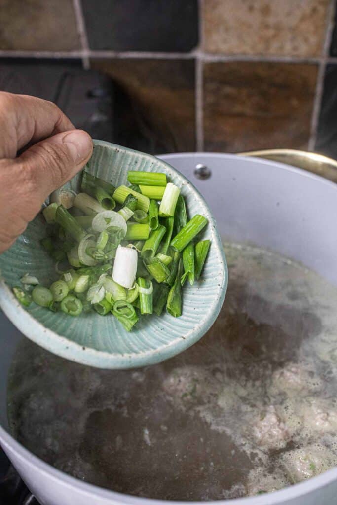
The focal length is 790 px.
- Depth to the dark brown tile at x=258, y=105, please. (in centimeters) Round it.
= 70
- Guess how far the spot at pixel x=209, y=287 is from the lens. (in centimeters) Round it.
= 41
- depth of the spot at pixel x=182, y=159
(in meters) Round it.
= 0.52
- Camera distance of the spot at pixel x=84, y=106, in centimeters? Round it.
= 65
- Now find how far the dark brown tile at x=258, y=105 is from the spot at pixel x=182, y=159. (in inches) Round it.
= 8
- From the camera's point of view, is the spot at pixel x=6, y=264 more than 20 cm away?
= yes
